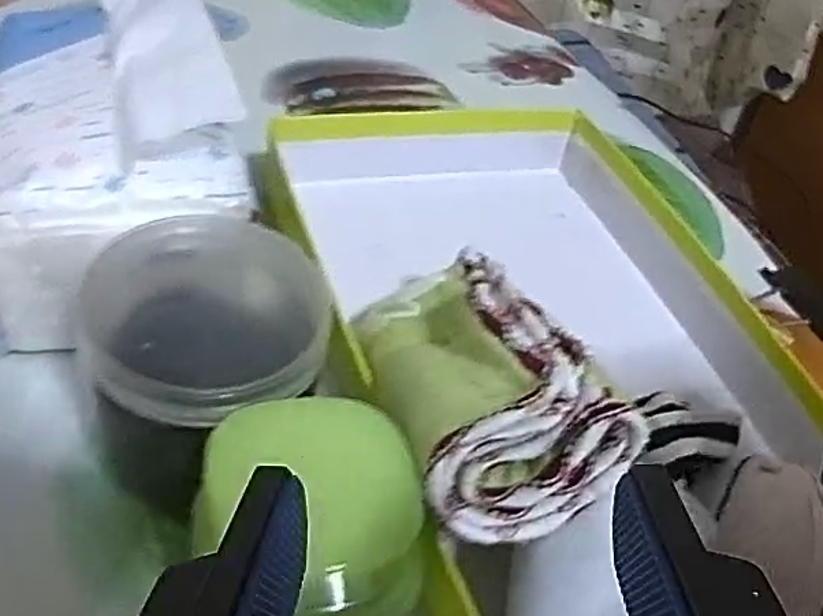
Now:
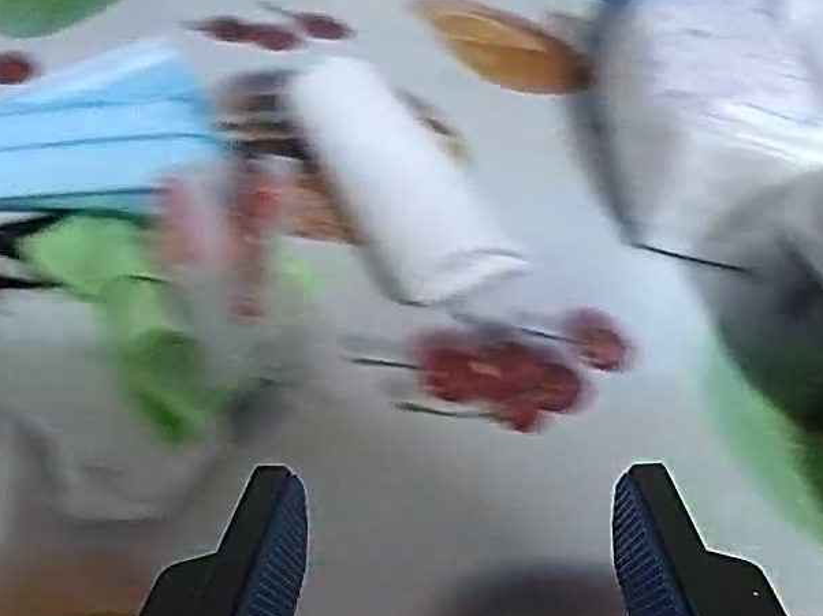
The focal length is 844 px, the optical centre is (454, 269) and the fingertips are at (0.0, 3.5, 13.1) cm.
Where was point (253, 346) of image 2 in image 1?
out of view
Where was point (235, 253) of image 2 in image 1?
out of view
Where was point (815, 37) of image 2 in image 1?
[134, 79]
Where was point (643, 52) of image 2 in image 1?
out of view
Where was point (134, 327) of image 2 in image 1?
out of view
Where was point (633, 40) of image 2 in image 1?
out of view
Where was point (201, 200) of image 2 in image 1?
out of view
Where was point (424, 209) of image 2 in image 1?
out of view
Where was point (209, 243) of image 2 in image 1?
out of view
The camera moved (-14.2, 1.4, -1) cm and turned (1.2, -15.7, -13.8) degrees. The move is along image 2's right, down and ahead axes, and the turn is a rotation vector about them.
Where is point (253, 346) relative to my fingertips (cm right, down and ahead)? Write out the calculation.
In image 1: out of view, so can't triangulate
Depth ≈ 17.3 cm
Right of the camera = (x - centre x) * depth / focal length = (253 - 454) * 17.3 / 844 = -4.1 cm
Down from the camera = (y - centre y) * depth / focal length = (346 - 269) * 17.3 / 844 = 1.6 cm
Offset = (right, down, depth) - fingertips = (-4.1, 1.6, 17.3) - (0.0, 3.5, 13.1) = (-4.1, -1.9, 4.2) cm
Is that point where the fingertips would close? no
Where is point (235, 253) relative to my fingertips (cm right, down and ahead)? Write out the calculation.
In image 1: out of view, so can't triangulate
Depth ≈ 17.7 cm
Right of the camera = (x - centre x) * depth / focal length = (235 - 454) * 17.7 / 844 = -4.6 cm
Down from the camera = (y - centre y) * depth / focal length = (253 - 269) * 17.7 / 844 = -0.3 cm
Offset = (right, down, depth) - fingertips = (-4.6, -0.3, 17.7) - (0.0, 3.5, 13.1) = (-4.6, -3.8, 4.6) cm
Is that point where the fingertips would close? no
